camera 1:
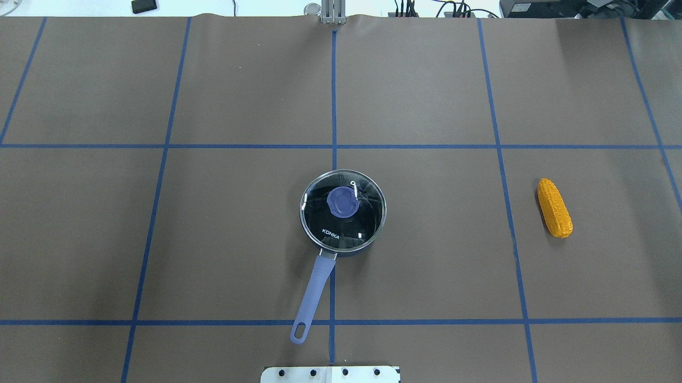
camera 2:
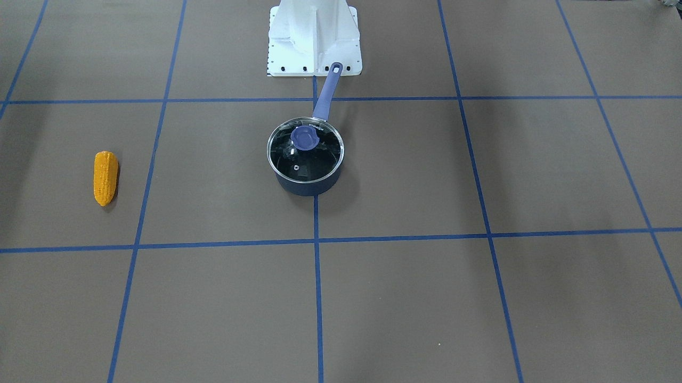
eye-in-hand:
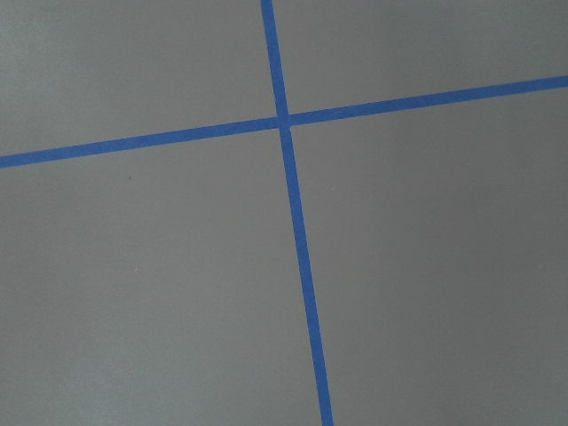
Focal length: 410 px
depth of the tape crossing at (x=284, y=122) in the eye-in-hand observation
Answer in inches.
It's about 14.2 in away.
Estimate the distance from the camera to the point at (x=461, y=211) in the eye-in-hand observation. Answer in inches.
The camera is 14.3 in from the point at (x=461, y=211) in the eye-in-hand observation.
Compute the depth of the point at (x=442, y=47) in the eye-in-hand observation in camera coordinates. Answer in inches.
The point at (x=442, y=47) in the eye-in-hand observation sits about 14.1 in away.
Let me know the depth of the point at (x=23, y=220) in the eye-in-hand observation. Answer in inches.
14.2 in from the camera.
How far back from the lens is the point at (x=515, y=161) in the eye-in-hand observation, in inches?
14.3 in, roughly.
